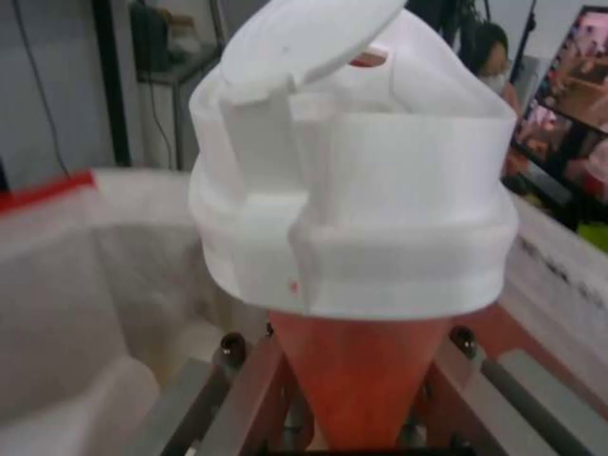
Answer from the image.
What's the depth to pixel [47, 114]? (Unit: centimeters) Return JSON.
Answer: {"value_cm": 77.5}
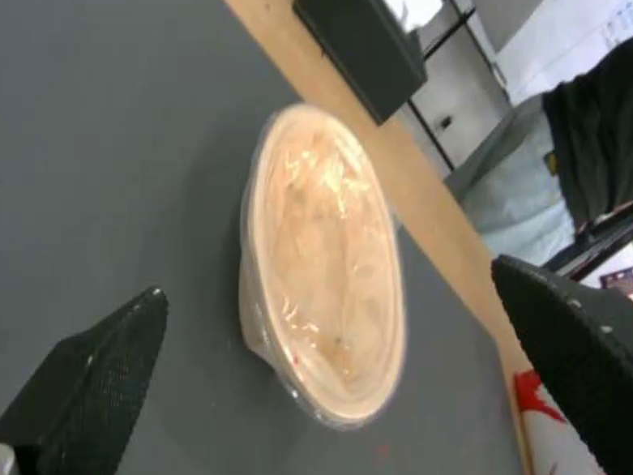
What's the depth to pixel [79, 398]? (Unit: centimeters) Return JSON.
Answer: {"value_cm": 7.6}
